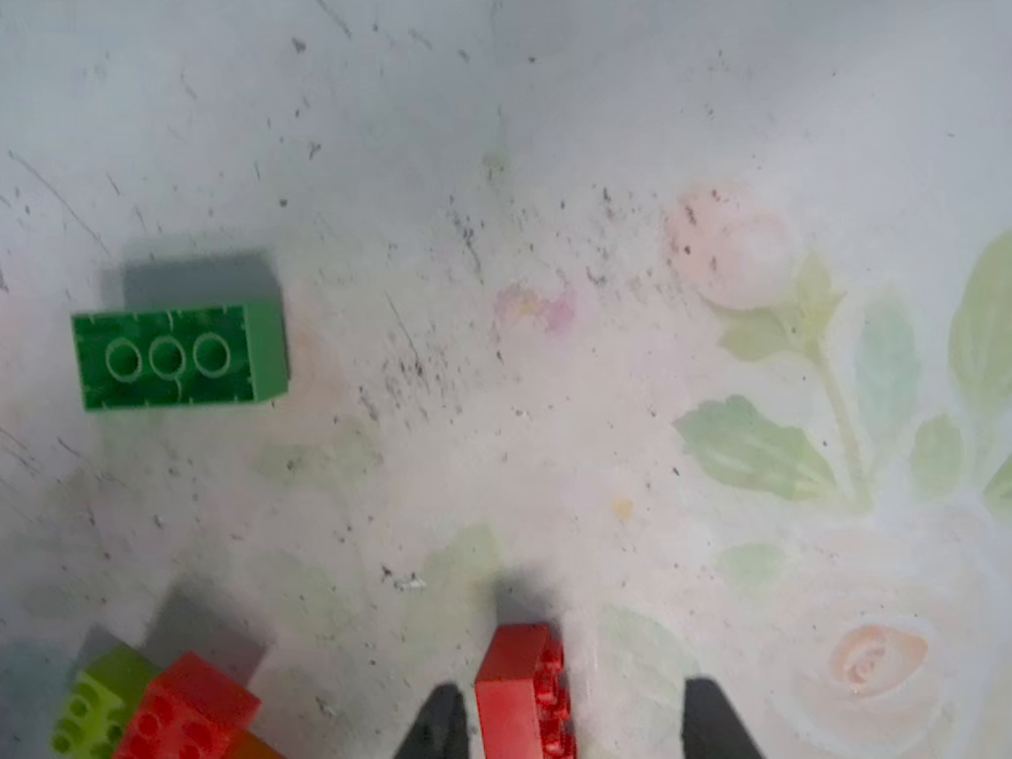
The estimated depth of the green brick from the camera is 9.1 inches.
In real life, the green brick is about 2.9 inches long.
